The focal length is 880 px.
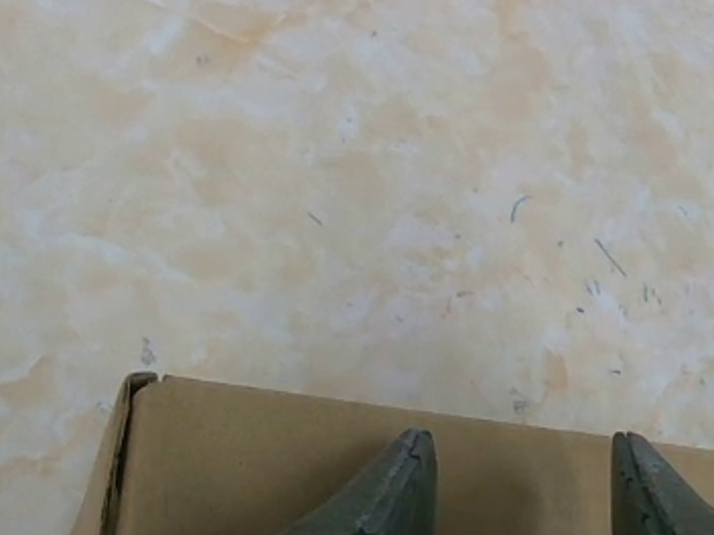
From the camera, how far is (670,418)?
0.40 meters

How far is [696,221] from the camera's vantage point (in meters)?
0.46

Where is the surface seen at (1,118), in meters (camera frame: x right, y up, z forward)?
(-0.128, 0.053, 0.355)

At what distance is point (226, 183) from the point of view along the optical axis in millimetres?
375

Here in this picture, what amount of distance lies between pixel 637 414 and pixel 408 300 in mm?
124

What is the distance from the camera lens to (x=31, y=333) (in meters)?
0.33

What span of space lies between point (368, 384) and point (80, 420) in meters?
0.11

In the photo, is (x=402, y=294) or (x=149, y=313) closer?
(x=149, y=313)

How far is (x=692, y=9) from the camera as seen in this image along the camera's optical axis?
543mm

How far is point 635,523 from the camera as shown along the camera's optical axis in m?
0.11

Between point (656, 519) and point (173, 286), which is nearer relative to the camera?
point (656, 519)

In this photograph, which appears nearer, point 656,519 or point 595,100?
point 656,519

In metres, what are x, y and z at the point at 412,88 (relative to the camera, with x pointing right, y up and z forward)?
(0.028, 0.086, 0.431)

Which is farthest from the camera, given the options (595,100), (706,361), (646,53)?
(646,53)

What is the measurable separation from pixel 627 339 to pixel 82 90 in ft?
0.86

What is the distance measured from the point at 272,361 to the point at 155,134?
10.3 centimetres

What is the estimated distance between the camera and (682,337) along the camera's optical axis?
1.399ft

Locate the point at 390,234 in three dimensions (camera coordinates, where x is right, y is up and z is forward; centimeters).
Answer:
(1.6, 1.4, 39.2)

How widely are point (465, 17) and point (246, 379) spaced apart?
233 mm

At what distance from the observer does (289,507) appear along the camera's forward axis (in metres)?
0.14

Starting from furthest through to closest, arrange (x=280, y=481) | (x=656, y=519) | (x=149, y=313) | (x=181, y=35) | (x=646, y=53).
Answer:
(x=646, y=53)
(x=181, y=35)
(x=149, y=313)
(x=280, y=481)
(x=656, y=519)

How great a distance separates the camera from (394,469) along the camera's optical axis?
12.5cm

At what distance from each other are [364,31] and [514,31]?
0.293ft
